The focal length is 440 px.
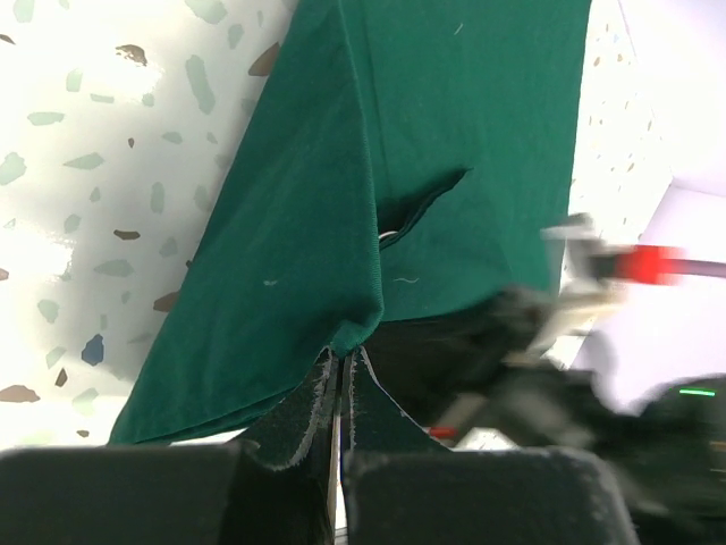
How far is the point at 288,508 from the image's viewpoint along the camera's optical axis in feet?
0.165

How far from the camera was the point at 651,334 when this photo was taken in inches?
32.52

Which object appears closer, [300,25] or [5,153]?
[5,153]

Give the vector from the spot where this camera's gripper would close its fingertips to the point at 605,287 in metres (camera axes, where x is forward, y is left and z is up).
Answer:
(0.066, -0.123, 0.019)

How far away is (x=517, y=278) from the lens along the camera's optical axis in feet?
1.929

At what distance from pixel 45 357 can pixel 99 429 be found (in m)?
0.068

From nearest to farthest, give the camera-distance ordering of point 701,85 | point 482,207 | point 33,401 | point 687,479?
point 687,479
point 33,401
point 482,207
point 701,85

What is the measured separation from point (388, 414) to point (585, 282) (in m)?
0.166

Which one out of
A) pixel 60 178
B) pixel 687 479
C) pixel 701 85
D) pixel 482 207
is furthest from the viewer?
pixel 701 85

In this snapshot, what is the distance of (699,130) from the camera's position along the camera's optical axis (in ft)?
2.135

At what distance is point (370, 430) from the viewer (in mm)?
79

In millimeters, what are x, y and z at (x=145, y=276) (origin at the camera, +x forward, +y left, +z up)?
(276, 141, 0)

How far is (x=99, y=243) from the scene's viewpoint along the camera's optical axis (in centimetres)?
25.2

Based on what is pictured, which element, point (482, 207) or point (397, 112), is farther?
point (482, 207)

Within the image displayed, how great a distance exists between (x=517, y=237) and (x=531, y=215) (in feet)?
0.108

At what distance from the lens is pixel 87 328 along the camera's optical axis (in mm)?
266

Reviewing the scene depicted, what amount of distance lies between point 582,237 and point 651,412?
3.61 inches

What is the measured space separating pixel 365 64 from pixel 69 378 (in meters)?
0.286

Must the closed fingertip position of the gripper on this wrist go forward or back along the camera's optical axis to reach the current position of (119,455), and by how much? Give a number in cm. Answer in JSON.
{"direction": "back", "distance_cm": 11.5}

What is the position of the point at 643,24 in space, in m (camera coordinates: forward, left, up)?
(0.514, -0.321, 0.296)

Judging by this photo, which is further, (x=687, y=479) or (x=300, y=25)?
(x=300, y=25)

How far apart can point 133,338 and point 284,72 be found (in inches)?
7.71

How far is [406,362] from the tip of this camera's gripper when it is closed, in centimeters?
12.8

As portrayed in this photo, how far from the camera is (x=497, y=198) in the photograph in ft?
1.598

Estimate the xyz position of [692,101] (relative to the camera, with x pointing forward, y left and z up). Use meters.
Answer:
(0.598, -0.441, 0.239)

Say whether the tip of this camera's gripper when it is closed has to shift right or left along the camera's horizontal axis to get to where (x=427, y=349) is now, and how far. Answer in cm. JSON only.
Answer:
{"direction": "right", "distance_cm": 4.2}

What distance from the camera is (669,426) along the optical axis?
20.0cm
